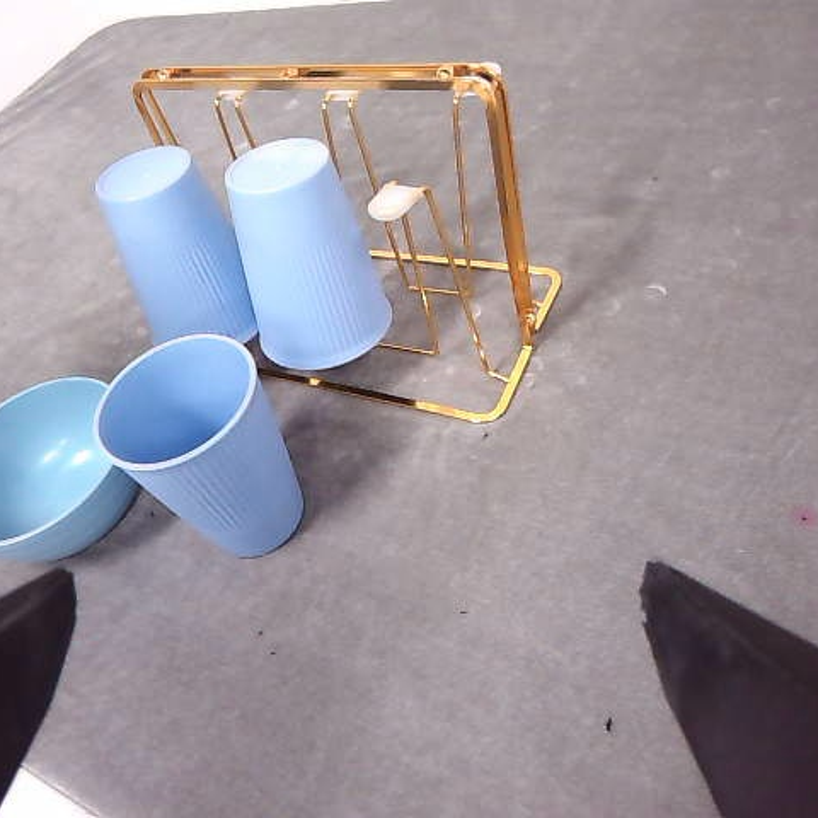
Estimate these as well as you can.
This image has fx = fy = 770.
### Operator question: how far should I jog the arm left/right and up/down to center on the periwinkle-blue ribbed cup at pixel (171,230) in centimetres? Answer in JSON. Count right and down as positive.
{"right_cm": -10.4, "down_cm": -0.9}

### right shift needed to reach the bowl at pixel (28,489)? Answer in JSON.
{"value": false}

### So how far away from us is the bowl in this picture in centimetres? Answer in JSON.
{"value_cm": 48.9}

